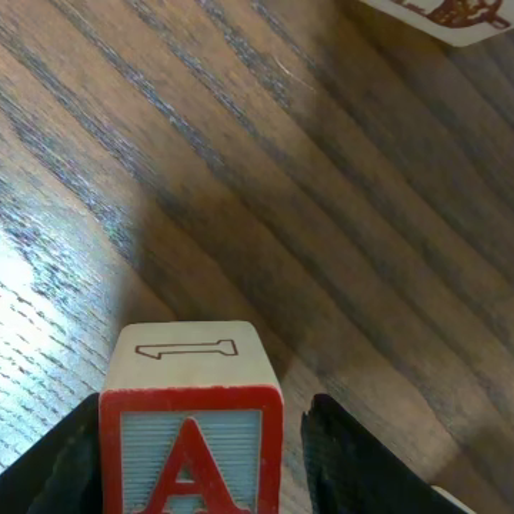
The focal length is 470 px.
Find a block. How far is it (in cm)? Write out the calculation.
Position in the image: (190, 397)
Edge pixels: (100, 417), (281, 417)
Span in the image = 281 - 100 = 181 px
Physical span: about 2.9 cm
Depth = focal length * physical span / span in the image = 470 * 2.9 / 181 = 7.5 cm
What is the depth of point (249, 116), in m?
0.095
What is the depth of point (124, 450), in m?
0.075
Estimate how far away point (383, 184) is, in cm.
10.0
